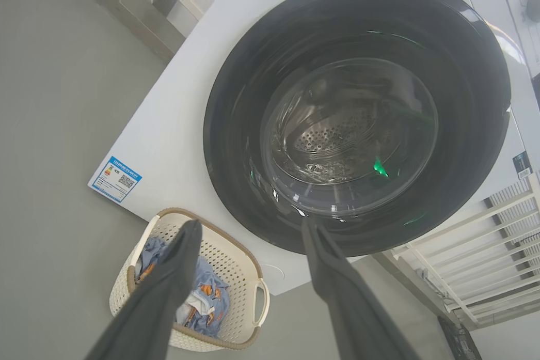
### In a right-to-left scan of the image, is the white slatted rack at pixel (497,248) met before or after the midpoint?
Before.

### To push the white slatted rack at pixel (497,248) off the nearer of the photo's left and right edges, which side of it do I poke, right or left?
Left.

